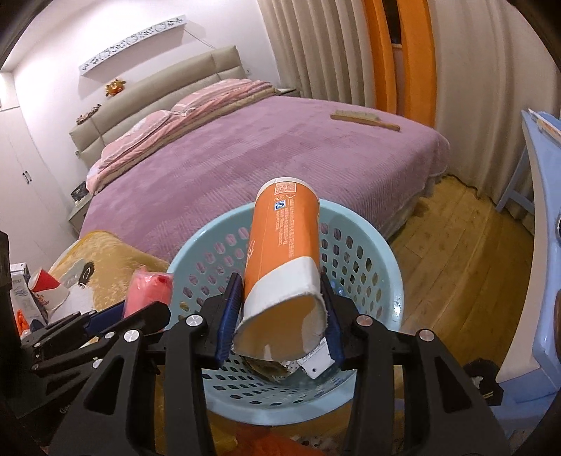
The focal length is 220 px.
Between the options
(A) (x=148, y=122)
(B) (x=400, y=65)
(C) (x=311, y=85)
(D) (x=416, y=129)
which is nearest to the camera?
(D) (x=416, y=129)

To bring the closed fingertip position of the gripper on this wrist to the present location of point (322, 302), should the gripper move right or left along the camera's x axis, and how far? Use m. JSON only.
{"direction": "right", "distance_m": 0.018}

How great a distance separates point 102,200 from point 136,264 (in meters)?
1.194

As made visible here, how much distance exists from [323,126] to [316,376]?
0.913 metres

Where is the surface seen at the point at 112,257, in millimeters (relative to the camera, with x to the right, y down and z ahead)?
(-259, 45, 259)

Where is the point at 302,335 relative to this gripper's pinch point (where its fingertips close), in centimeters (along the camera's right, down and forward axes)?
(1.0, 1.9, -2.7)

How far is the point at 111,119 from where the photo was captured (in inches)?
53.19

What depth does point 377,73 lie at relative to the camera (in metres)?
1.212

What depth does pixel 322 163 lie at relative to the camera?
0.648m

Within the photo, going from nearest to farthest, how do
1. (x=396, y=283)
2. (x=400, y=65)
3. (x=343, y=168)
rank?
(x=396, y=283) → (x=343, y=168) → (x=400, y=65)

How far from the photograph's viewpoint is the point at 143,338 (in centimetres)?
6.4

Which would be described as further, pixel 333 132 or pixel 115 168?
pixel 115 168

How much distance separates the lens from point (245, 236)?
0.315 m

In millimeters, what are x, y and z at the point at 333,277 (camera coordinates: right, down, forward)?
(86, 80, 338)

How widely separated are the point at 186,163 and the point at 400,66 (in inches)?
62.23

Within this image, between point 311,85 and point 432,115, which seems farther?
point 311,85

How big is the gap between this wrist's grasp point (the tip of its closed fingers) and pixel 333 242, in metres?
0.175

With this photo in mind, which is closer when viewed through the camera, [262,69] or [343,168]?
[343,168]

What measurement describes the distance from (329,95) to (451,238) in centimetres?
162.3

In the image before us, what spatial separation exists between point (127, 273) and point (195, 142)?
43.02 inches

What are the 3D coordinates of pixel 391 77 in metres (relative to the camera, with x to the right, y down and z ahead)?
(0.809, -1.098, 1.127)

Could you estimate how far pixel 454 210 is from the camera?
997 mm

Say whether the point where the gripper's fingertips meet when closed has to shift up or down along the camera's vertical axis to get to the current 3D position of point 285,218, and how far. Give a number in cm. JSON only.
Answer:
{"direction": "up", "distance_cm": 4.2}

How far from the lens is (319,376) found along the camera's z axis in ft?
0.771

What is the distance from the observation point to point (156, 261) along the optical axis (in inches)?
13.01

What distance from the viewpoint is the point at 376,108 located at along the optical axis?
1434 millimetres

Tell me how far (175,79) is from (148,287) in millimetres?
2219
